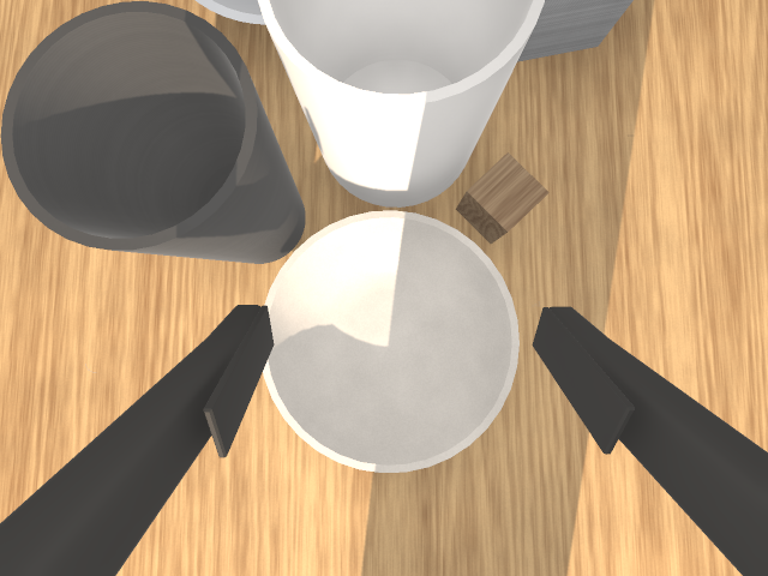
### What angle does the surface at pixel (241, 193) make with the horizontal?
84 degrees

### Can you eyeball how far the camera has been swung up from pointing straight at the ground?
5 degrees

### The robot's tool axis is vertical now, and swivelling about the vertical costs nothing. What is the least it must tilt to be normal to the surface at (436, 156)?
90 degrees

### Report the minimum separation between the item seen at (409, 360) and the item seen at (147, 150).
8 mm

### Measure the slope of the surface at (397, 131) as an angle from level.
90 degrees

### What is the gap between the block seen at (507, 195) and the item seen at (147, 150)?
73 mm

